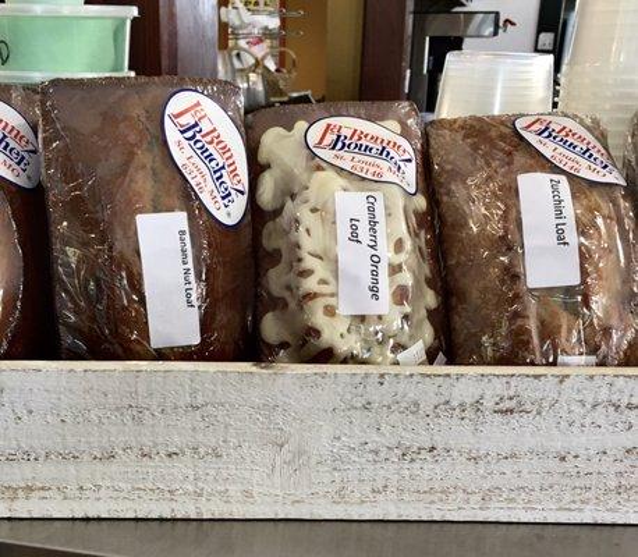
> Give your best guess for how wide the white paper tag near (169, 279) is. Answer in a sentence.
A gripper closing on the white paper tag near (169, 279) needs an opening of about 2.6 cm.
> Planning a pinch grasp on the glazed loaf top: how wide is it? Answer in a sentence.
In reality, the glazed loaf top is 9.3 cm wide.
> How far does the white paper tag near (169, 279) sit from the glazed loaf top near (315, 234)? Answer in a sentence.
The distance of the glazed loaf top near (315, 234) from the white paper tag near (169, 279) is about 7.8 cm.
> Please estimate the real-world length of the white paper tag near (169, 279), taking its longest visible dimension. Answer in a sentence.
Based on the photo, the length of the white paper tag near (169, 279) is estimated at 6.7 cm.
